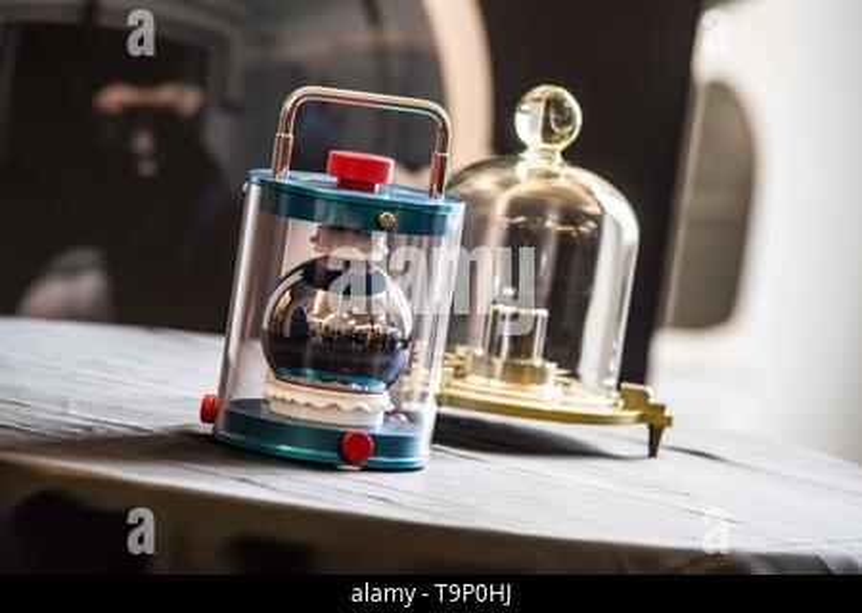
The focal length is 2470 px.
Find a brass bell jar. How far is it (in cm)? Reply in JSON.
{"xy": [544, 282], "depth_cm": 184.6}
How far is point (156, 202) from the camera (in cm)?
246.0
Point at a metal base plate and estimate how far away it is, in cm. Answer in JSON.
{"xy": [317, 437], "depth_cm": 154.5}
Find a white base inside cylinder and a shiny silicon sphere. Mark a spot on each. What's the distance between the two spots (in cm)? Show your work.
White base inside cylinder: at (326, 405), depth ≈ 156.6 cm
Shiny silicon sphere: at (338, 326), depth ≈ 156.5 cm
Difference across the image ≈ 5.0 cm
Depth difference = 156.6 − 156.5 = 0.1 cm
Distance = √(difference across the image² + depth difference²) = √(5.0² + 0.1²) = 5.0 cm
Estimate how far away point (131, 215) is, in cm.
245.3
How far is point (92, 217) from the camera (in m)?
2.431
